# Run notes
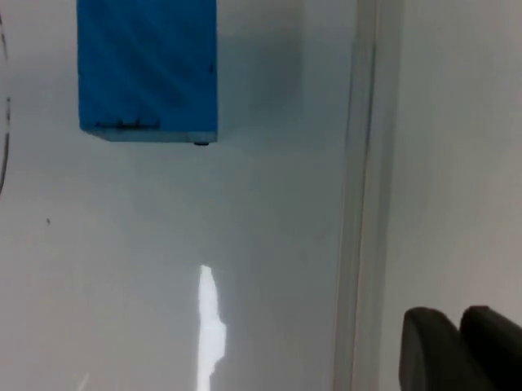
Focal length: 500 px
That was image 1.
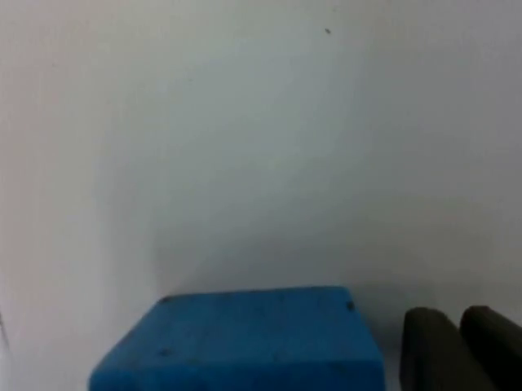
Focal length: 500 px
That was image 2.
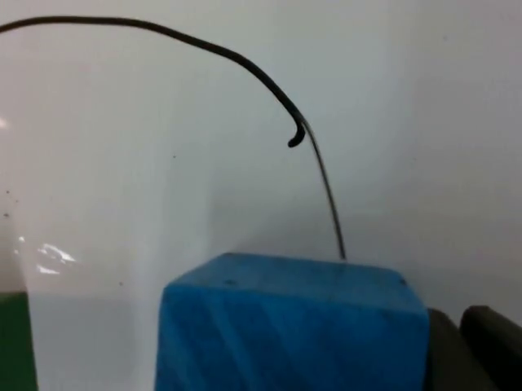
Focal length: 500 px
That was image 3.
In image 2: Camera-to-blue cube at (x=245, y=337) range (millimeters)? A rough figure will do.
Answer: around 101 millimeters
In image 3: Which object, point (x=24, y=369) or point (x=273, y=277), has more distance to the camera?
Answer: point (x=24, y=369)
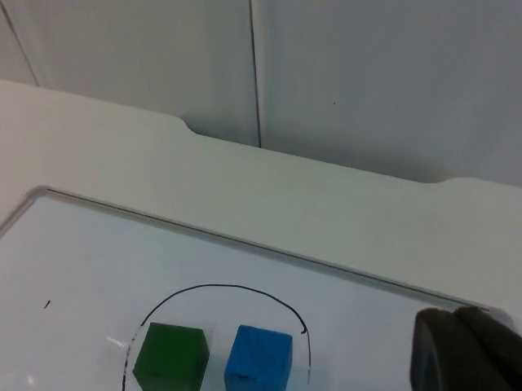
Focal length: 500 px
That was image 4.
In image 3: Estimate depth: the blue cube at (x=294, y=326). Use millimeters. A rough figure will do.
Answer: around 94 millimeters
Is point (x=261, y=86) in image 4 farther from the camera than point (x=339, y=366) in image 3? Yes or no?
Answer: yes
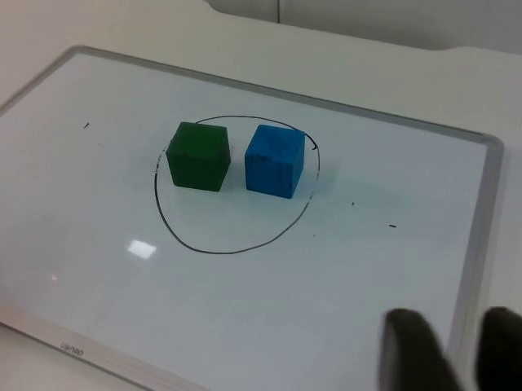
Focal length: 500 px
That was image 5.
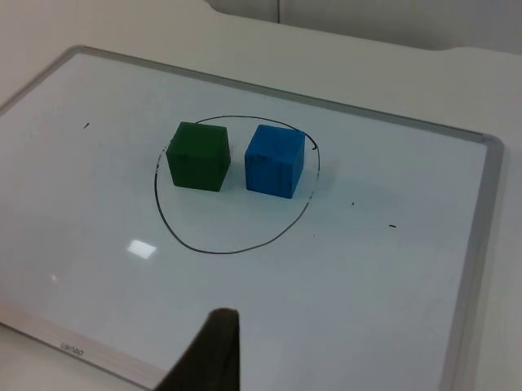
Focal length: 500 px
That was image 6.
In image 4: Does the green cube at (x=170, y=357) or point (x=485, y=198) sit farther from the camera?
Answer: point (x=485, y=198)
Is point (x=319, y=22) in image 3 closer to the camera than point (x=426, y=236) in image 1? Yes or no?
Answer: yes
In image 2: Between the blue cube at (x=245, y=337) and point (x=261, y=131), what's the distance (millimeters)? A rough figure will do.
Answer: around 58 millimeters
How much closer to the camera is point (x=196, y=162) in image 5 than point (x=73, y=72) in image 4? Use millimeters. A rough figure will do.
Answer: 291 millimeters
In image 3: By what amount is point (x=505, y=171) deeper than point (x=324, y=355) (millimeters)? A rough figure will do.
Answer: around 44 millimeters
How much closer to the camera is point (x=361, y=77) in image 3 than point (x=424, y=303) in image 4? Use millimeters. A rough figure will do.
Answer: 379 millimeters
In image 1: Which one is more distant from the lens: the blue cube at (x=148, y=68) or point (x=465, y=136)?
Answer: point (x=465, y=136)
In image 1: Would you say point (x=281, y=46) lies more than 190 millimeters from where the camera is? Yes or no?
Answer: yes
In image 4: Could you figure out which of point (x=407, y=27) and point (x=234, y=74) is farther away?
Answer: point (x=234, y=74)
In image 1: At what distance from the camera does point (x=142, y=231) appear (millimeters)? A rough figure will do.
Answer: around 236 millimeters
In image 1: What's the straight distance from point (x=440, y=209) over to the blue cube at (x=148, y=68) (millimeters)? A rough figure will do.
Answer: around 152 millimeters
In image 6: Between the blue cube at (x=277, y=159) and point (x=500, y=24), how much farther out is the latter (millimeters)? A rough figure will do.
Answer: around 202 millimeters
